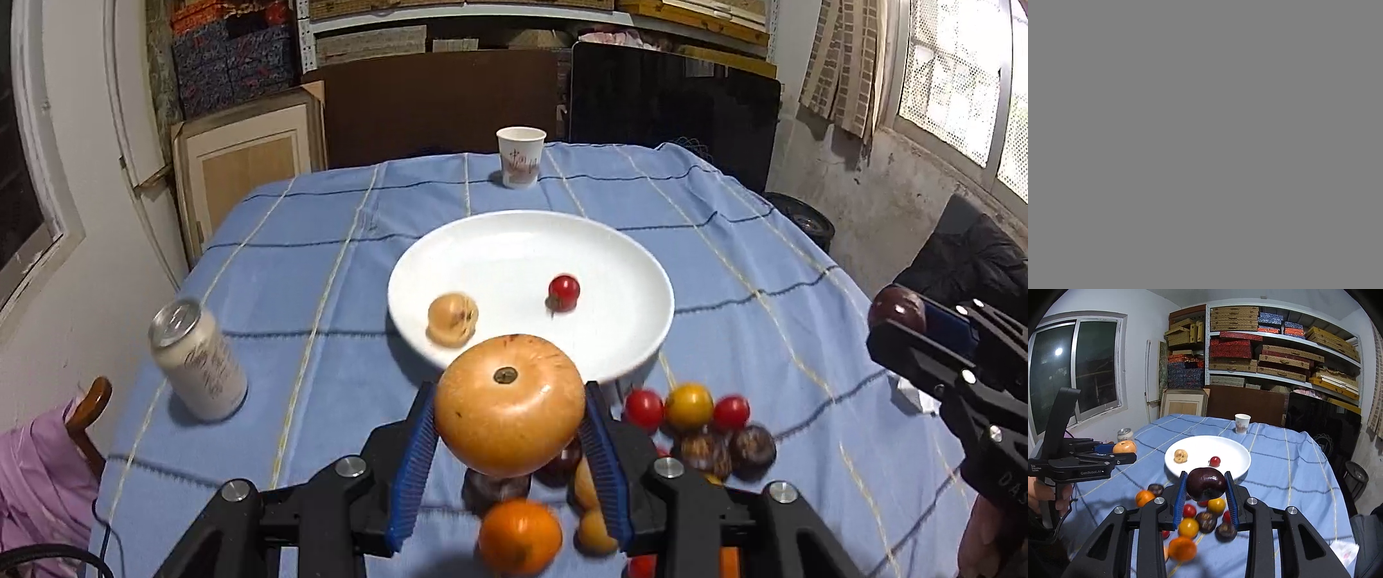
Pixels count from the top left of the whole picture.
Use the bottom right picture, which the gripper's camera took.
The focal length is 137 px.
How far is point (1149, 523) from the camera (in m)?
0.058
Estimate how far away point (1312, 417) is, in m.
1.025
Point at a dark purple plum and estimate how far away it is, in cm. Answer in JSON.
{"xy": [1206, 484], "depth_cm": 10.2}
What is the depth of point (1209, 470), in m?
0.111
